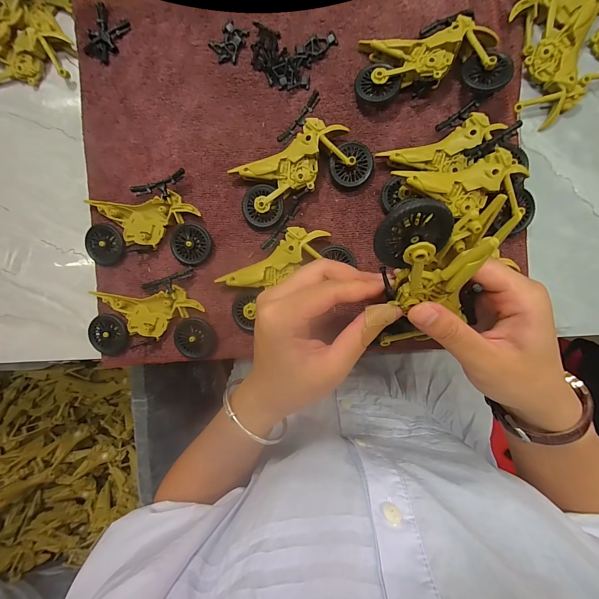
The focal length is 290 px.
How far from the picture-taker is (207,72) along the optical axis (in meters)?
0.261

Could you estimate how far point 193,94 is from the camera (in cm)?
26.3

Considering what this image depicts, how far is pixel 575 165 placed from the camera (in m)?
0.251

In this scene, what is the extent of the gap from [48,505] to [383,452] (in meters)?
0.663

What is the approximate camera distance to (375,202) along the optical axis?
10.13 inches

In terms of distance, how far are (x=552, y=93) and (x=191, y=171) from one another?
12.51 inches

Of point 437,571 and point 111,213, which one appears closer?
point 437,571

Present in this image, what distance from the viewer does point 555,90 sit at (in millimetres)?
241

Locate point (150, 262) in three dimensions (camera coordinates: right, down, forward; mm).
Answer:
(-141, -35, 274)

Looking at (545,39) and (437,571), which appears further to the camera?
(545,39)

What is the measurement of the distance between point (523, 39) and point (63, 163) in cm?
42.8

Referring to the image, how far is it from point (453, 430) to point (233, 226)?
1.103 feet

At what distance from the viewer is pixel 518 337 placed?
162 millimetres

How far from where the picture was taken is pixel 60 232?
282 millimetres

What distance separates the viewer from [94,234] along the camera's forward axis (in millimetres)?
272

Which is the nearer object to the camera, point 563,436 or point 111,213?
point 563,436

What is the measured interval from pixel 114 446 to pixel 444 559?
1.951ft

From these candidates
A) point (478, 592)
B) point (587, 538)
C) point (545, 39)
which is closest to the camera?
point (478, 592)

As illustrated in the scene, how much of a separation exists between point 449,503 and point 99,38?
18.26 inches

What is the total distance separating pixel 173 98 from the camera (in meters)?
0.264

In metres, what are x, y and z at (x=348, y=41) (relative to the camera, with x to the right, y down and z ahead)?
(0.043, -0.226, 0.253)

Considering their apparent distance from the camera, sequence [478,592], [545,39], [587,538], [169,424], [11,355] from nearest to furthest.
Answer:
[478,592], [587,538], [545,39], [11,355], [169,424]

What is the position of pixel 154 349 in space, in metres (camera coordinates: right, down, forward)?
(-0.140, 0.048, 0.277)
